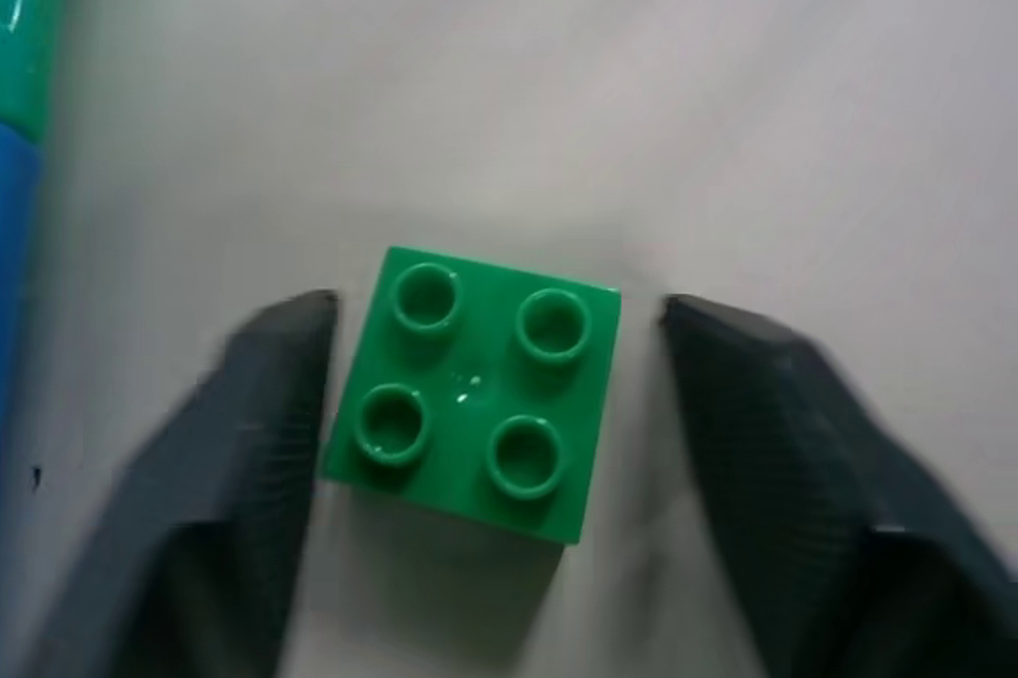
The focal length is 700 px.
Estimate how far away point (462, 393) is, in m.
0.089
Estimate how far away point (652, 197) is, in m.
0.112
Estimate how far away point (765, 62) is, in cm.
11.9
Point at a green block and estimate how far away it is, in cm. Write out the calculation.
Pixel: (477, 393)
Edges: (348, 372), (601, 424)
Apparent size = sqrt((601 - 348)^2 + (424 - 372)^2) = 258 px
Physical size ≈ 3.3 cm
Distance = focal length * physical size / apparent size = 700 * 3.3 / 258 = 9.0 cm
